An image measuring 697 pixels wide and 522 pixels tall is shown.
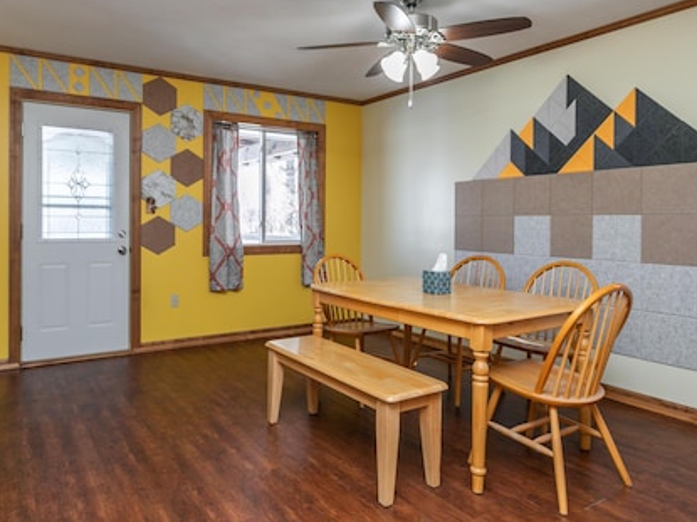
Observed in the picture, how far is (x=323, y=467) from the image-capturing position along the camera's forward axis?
2518mm

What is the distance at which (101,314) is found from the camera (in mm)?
4237

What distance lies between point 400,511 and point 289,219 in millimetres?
3595

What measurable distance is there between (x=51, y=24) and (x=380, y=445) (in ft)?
10.7

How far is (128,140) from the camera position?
4.25 metres

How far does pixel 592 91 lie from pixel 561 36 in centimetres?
44

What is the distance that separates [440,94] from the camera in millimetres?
4751

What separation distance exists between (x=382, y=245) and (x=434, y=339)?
110 cm

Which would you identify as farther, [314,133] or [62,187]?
[314,133]

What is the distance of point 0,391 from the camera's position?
3.37 meters

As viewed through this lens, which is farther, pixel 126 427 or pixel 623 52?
pixel 623 52

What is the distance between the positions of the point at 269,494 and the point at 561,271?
2465mm

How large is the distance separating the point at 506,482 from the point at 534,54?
3.01 meters

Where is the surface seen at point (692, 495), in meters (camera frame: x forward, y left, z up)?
(2.40, -1.40, -0.96)

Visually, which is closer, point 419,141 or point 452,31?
point 452,31

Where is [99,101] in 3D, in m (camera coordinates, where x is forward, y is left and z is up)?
(4.07, 2.02, 1.30)

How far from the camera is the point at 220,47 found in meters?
3.80

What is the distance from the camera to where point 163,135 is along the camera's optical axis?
4.42 metres

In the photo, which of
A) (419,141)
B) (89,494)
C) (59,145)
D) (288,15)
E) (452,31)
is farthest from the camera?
(419,141)

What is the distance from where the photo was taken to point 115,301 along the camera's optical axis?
169 inches

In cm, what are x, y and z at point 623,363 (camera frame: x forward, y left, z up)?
(360, -173, -64)

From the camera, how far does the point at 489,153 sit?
4378 millimetres

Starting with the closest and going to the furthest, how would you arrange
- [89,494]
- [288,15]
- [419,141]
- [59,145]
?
[89,494], [288,15], [59,145], [419,141]
